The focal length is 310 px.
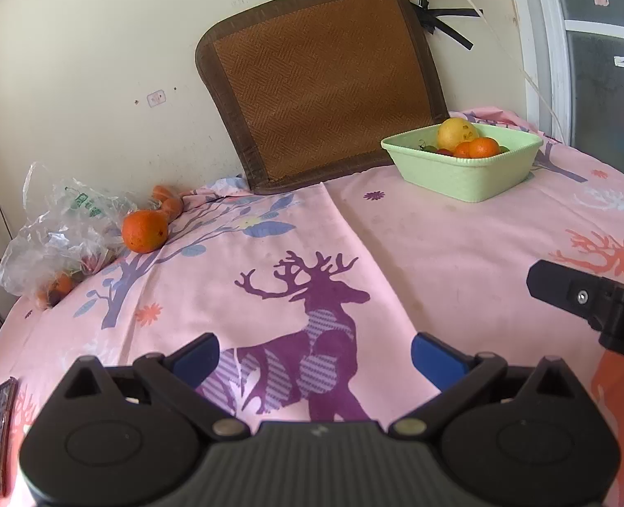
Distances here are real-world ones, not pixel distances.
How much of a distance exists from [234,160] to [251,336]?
0.405 meters

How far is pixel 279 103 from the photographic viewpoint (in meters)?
0.478

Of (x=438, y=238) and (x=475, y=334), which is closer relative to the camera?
(x=475, y=334)

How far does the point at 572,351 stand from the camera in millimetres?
135

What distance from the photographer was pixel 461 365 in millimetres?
94

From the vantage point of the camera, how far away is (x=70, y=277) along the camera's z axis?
14.98 inches

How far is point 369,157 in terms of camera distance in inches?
18.74

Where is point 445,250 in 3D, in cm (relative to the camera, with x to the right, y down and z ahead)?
(11.4, -0.3, 24.5)

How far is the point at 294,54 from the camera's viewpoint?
1.428 feet

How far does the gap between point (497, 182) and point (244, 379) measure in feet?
1.008

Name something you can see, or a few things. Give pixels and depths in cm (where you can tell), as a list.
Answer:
- loose orange [145,232]: 38.0 cm
- brown woven mat [324,83]: 46.5 cm
- light green basket [464,177]: 27.7 cm
- yellow fruit [457,133]: 36.7 cm
- clear plastic bag [60,236]

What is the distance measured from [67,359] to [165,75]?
466 mm

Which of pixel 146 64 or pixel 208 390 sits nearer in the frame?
pixel 208 390

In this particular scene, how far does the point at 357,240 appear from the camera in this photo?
276 mm

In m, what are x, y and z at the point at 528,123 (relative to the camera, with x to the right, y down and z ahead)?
(0.444, -0.275, 0.476)

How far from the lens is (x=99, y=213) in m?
0.433

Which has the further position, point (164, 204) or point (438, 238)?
point (164, 204)

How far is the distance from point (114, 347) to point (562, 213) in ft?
1.550
